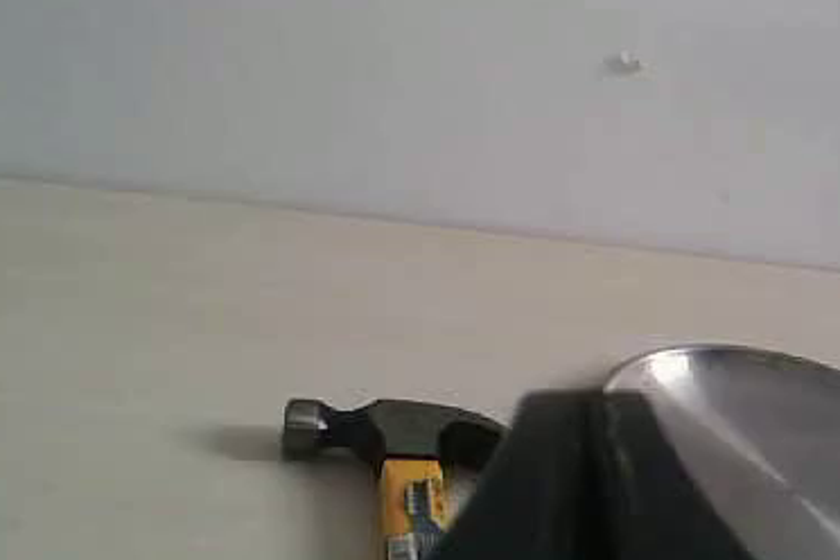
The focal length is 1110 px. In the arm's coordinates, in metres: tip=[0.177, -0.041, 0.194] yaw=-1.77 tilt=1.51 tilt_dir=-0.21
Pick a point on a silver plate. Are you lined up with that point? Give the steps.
Silver plate: at (834, 475)
Going straight down, the gripper lands: below the picture
Error right in the picture ≈ 0.167 m
Error up in the picture ≈ 0.334 m
Picture right, in the arm's axes = (cos(yaw), sin(yaw)) = (cos(-1.77), sin(-1.77)) = (-0.198, -0.980)
Picture up, in the arm's axes = (-sin(yaw), cos(yaw)) = (0.980, -0.198)
Move = error right * picture right + error up * picture up = 0.167 * (-0.198, -0.980) + 0.334 * (0.980, -0.198) = (0.294, -0.230) m
New position = tip + move = (0.177, -0.041) + (0.294, -0.230) = (0.471, -0.271) m
Distance to move = sqrt(0.294^2 + (-0.230)^2) = 0.373 m
Lined up (within 0.02 m)? 0.373 >= 0.02, so no
